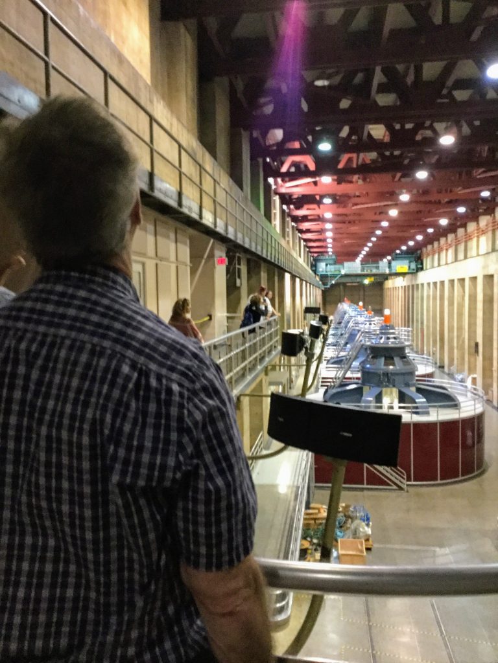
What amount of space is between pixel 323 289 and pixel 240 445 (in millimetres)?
58929

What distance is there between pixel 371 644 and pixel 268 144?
15622mm

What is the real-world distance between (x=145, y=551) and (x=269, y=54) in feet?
38.0

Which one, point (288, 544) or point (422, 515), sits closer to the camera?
point (288, 544)

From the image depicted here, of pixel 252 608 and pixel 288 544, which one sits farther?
pixel 288 544

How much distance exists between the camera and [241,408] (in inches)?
377

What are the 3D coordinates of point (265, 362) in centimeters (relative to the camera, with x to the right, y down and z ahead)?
(40, 74, 1177)

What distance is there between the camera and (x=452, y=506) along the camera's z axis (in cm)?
1154

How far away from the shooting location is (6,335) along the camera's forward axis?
0.84m

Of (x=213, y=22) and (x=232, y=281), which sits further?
(x=232, y=281)

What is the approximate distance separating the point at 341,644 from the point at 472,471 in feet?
26.3

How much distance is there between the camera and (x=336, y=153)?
15.0 meters

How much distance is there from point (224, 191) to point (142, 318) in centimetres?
1054

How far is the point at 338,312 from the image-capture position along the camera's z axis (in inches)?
1173

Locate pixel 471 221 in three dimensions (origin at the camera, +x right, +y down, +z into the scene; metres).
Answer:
(11.07, -5.51, 24.44)

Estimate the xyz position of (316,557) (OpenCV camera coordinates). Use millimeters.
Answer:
(1145, 3856, 8367)

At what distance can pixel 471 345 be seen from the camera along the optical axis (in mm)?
22562

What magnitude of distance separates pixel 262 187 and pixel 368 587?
1762cm

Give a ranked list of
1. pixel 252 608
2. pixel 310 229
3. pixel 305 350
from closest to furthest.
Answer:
pixel 252 608 → pixel 305 350 → pixel 310 229

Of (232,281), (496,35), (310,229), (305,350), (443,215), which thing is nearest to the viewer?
(305,350)

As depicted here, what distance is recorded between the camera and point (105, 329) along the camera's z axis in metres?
0.81

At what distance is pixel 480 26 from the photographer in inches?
353

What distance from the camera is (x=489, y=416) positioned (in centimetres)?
1866
